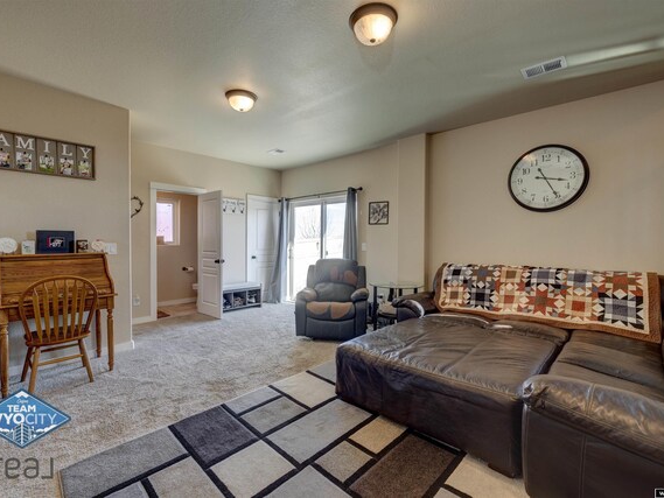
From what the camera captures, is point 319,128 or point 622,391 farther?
point 319,128

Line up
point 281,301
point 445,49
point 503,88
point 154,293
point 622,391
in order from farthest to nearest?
point 281,301
point 154,293
point 503,88
point 445,49
point 622,391

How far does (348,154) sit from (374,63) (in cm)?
266

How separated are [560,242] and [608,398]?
243 centimetres

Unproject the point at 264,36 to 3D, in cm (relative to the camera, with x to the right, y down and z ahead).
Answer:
(-47, -147, 212)

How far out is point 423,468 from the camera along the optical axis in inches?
65.7

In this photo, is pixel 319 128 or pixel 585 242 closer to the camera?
pixel 585 242

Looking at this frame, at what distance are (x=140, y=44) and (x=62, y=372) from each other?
2.87 m

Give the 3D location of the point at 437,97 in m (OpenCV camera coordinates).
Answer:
(1.03, -1.50, 3.07)

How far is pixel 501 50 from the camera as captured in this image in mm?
2328

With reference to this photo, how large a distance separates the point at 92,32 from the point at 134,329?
3.46 meters

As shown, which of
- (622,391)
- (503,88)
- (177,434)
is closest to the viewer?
(622,391)

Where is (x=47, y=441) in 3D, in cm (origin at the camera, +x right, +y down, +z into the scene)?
(-172, 116, 181)

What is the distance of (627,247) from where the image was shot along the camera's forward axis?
2.91 m

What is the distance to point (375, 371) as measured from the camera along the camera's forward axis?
6.99 ft

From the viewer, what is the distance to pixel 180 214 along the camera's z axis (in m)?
5.98

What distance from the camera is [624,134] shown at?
9.51 feet

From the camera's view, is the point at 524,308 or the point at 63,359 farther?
the point at 524,308

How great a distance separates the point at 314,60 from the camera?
2413mm

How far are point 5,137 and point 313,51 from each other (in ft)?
9.13

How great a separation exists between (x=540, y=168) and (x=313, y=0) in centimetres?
282

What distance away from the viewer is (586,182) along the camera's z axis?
307 centimetres

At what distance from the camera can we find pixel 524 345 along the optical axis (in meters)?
2.25
